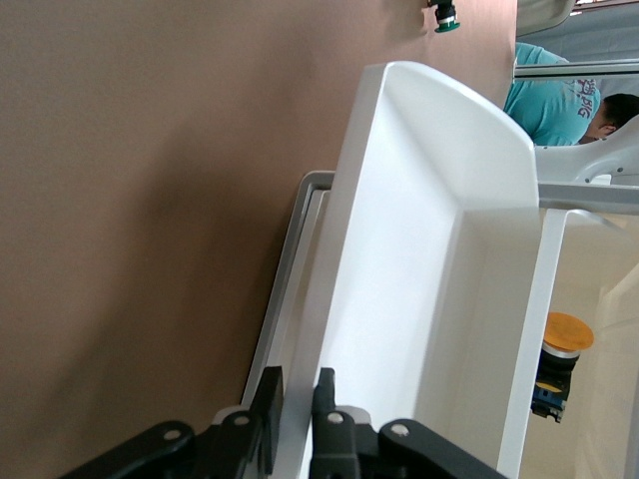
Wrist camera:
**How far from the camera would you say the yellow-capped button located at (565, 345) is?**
Roughly 10.4 in

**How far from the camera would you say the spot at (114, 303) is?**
Roughly 9.3 in

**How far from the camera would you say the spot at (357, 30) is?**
Roughly 16.5 in

